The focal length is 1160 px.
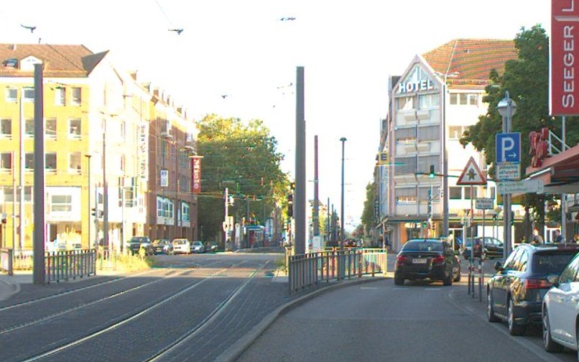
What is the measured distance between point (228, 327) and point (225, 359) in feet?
15.5

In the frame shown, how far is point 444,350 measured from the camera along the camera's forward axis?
15.9 meters

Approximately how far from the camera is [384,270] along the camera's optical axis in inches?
1702

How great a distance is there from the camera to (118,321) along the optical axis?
20.7 m

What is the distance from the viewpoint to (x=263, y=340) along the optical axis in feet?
57.1

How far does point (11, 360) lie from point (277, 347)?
3.85 meters

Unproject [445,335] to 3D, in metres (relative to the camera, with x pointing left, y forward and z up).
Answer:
(-2.49, 18.28, -2.35)

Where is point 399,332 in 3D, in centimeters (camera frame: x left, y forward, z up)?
(-180, 1901, -238)

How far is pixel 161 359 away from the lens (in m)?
14.2

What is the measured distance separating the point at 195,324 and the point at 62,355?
4.98 metres

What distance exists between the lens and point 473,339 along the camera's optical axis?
17.8 m

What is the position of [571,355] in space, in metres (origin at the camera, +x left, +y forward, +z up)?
(-3.69, 14.89, -2.18)

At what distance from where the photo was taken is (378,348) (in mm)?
16155

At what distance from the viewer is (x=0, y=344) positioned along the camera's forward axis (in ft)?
52.9

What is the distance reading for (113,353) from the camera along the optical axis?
14.9 meters
